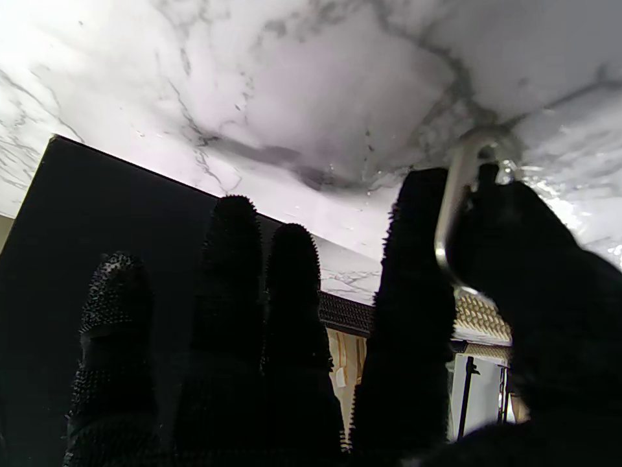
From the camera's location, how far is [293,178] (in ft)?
0.497

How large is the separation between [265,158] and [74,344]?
114 mm

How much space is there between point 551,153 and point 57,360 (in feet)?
0.636

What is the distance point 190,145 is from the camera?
14.1cm

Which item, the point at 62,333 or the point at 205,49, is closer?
the point at 205,49

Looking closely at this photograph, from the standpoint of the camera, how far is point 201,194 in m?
0.184

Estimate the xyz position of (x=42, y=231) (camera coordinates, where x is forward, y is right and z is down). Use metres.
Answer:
(0.146, -0.117, -0.001)

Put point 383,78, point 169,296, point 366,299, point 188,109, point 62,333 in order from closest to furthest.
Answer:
point 383,78, point 188,109, point 62,333, point 169,296, point 366,299

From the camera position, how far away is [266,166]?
0.478 feet

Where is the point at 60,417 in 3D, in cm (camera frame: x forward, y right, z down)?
(13.8, -10.4, 7.6)

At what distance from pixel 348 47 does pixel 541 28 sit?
0.037 m

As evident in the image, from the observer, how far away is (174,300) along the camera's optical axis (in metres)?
0.169

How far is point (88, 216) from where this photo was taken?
0.509 ft

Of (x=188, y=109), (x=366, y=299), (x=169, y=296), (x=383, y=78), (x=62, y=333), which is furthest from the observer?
(x=366, y=299)

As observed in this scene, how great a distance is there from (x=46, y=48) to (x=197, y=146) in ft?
0.184

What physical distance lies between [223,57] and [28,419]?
15.7cm

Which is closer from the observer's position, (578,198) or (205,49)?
(205,49)

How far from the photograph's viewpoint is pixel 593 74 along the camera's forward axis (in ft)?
0.254

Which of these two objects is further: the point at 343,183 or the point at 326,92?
the point at 343,183

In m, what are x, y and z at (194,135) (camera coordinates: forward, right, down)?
(0.133, -0.045, -0.037)

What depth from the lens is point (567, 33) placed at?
7.0 centimetres

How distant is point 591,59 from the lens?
75 millimetres

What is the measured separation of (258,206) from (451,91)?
123 millimetres
